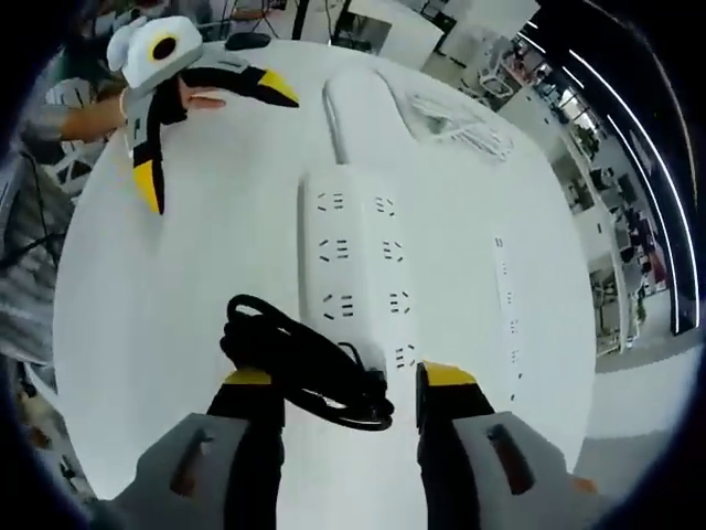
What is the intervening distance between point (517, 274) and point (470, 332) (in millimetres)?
146

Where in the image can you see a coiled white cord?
(459, 122)

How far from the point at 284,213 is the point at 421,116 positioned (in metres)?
0.296

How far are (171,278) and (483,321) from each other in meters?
0.335

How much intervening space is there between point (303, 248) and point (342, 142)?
0.148 metres

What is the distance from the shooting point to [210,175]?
0.661 ft

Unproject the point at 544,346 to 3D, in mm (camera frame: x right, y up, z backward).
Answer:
(325, -142, -273)

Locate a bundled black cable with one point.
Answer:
(305,359)

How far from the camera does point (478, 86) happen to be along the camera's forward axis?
1.922 metres

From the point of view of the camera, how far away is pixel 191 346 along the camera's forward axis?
15.3 cm

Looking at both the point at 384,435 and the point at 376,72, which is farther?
the point at 376,72

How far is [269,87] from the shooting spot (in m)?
0.161

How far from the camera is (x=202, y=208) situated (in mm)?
190

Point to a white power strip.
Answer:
[359,272]

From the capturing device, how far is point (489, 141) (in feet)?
1.125

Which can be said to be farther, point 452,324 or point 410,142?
point 410,142

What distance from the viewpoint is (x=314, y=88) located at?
0.286m

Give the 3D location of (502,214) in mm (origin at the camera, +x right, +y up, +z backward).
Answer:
(246, 77, -319)

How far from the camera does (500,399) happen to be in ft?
0.715

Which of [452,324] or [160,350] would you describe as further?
[452,324]
